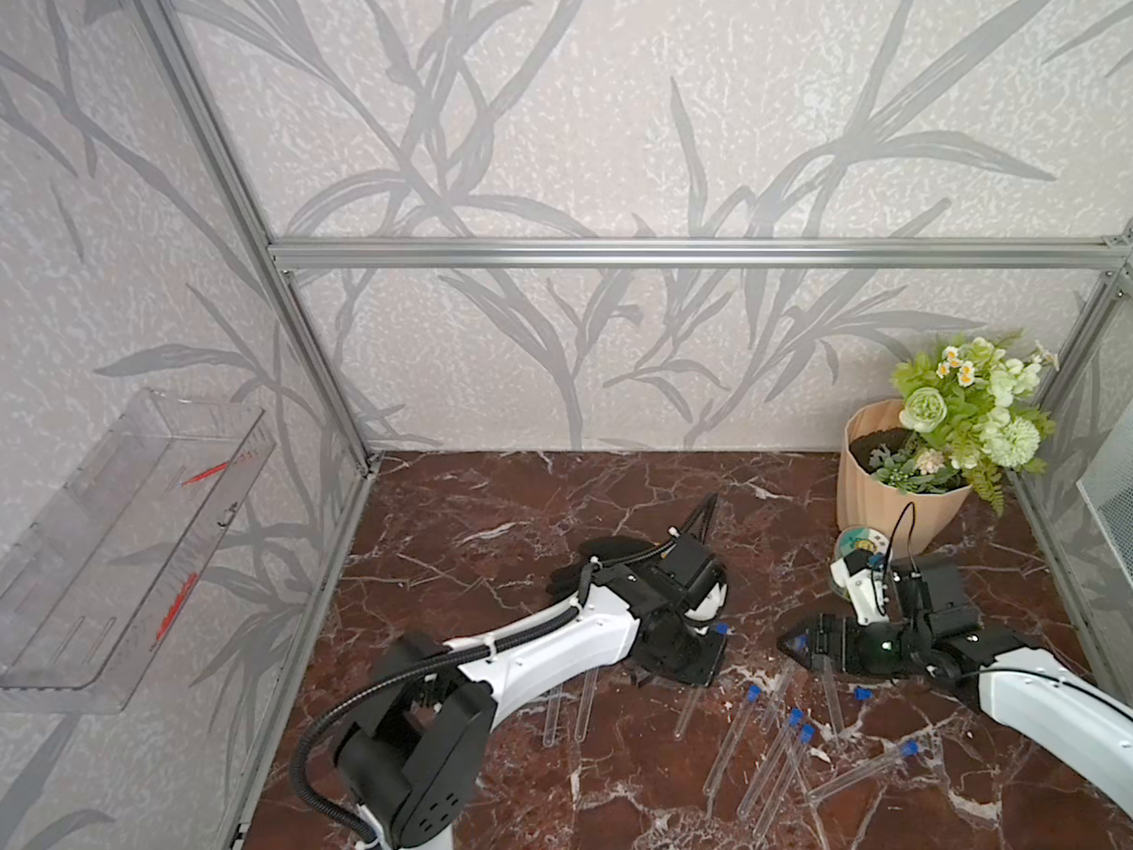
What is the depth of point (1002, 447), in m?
0.866
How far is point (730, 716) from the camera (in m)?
0.923
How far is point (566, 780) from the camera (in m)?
0.869
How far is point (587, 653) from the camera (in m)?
0.588
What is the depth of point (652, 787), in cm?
86.6
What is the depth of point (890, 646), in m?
0.744
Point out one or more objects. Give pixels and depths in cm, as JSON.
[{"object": "green white artificial flowers", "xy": [958, 436], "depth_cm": 88.2}]
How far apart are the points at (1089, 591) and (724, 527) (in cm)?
58.4
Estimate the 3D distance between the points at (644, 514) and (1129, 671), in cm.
75.7
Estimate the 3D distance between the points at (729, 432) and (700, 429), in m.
0.052
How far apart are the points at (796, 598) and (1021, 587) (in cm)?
34.9
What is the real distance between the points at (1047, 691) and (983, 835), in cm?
36.9
